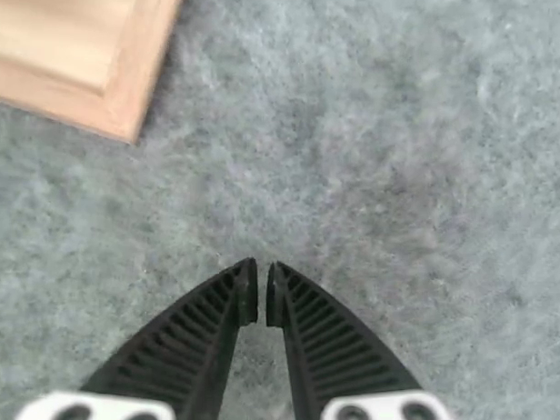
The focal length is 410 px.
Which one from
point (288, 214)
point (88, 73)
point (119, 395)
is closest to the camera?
point (119, 395)

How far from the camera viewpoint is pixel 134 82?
123 millimetres

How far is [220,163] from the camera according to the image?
13.5cm

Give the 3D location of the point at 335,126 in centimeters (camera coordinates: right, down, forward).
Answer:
(1.9, -2.9, 14.4)

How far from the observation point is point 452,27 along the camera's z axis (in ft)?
0.51

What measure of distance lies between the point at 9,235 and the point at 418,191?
134 millimetres

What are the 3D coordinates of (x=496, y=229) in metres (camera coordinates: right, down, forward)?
(0.083, 0.007, 0.161)

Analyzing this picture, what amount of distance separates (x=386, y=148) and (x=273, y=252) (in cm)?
5.6

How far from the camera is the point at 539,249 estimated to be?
16.6cm

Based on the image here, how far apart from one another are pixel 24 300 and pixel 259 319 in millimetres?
71

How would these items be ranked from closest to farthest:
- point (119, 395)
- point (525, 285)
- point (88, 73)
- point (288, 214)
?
point (119, 395) → point (88, 73) → point (288, 214) → point (525, 285)

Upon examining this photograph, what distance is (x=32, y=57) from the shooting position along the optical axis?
117 mm

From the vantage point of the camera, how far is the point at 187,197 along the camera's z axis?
0.433 feet

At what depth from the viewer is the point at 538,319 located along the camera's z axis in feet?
0.54

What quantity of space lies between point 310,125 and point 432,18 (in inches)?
2.50

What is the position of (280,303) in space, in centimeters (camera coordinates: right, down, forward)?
(0.0, 2.6, 11.3)

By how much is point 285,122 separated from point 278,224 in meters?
0.04

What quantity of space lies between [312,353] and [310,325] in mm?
10

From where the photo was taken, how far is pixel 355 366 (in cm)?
8.7

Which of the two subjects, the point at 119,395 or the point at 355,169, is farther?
the point at 355,169

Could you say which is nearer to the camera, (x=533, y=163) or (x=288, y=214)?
(x=288, y=214)

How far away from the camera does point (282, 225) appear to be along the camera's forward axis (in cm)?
14.0

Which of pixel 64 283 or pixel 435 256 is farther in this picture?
pixel 435 256
